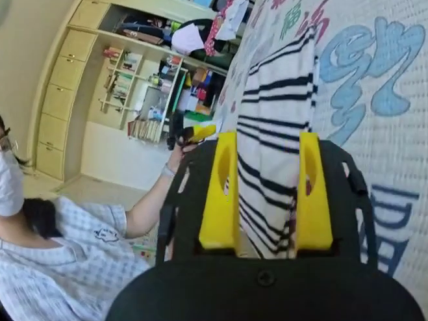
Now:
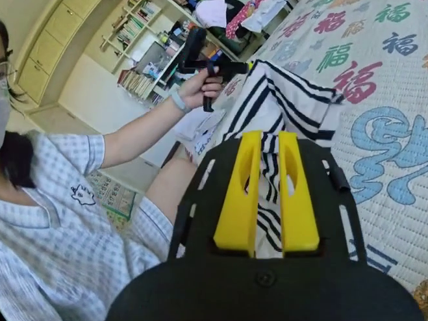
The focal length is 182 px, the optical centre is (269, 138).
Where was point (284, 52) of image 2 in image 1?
[254, 41]
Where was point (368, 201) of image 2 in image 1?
[355, 132]
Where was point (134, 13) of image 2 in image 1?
[119, 68]
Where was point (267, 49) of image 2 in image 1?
[241, 47]
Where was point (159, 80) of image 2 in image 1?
[165, 119]
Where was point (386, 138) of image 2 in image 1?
[352, 57]
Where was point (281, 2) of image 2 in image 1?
[243, 2]
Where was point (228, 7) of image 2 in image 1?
[200, 28]
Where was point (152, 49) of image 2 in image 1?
[148, 94]
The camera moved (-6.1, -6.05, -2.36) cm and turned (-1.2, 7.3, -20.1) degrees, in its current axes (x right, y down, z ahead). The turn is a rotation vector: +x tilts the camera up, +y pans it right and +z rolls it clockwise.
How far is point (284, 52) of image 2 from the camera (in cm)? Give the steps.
Match in image 1: (254, 41)
Lens distortion: too large to triangulate
Depth ≈ 60.6 cm
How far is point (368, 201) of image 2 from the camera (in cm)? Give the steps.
Match in image 1: (355, 132)
Lens distortion: too large to triangulate
Depth ≈ 19.4 cm
